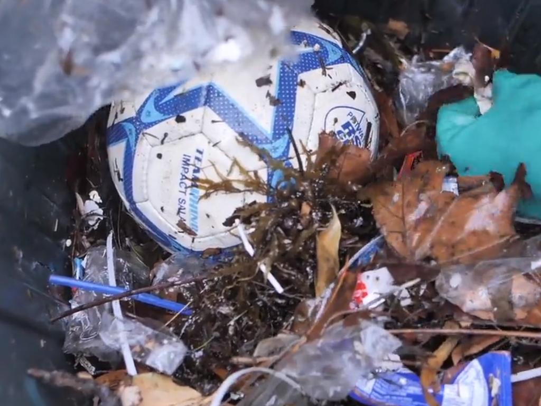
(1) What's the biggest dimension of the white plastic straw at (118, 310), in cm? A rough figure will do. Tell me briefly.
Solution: close to 11 centimeters
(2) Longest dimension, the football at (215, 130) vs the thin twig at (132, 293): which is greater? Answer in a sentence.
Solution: The football is larger.
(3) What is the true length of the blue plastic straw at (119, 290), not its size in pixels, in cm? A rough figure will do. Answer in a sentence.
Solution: It's about 11 centimeters long.
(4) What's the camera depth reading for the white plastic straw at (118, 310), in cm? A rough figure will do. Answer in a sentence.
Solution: Its depth is about 78 centimeters.
